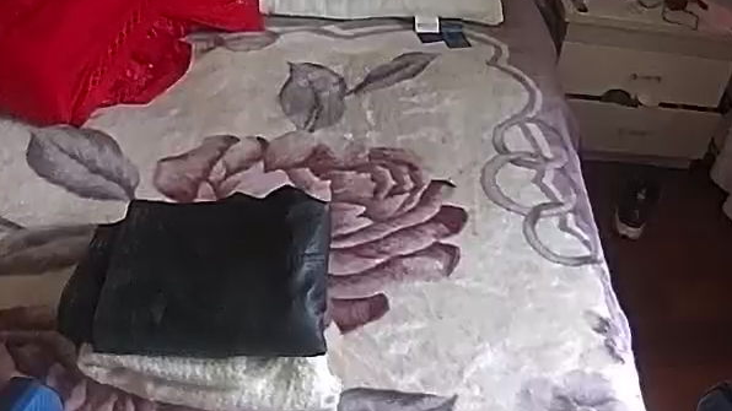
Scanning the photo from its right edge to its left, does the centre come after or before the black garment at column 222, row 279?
before
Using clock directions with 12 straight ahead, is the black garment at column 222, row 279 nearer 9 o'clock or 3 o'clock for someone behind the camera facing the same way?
9 o'clock
